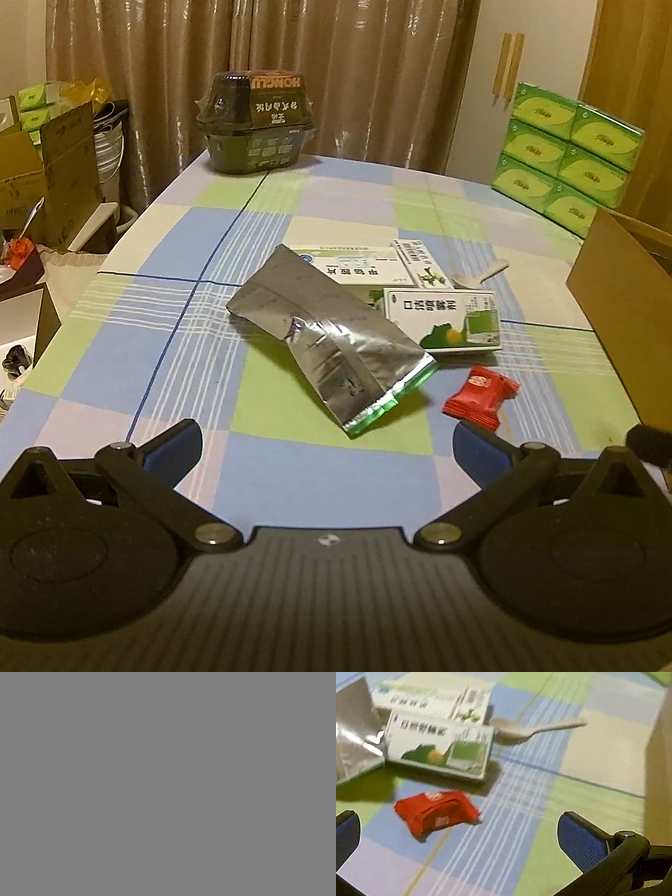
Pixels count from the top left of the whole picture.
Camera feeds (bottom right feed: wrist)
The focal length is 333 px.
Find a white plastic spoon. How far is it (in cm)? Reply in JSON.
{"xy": [531, 730], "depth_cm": 42.2}
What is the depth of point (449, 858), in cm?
26.5
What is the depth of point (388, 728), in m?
0.346
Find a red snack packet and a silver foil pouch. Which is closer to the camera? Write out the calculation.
Red snack packet: pixel (438, 810), depth ≈ 28.6 cm
Silver foil pouch: pixel (345, 739), depth ≈ 31.7 cm
Comparison: 28.6 < 31.7
Closer: red snack packet
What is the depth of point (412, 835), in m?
0.283
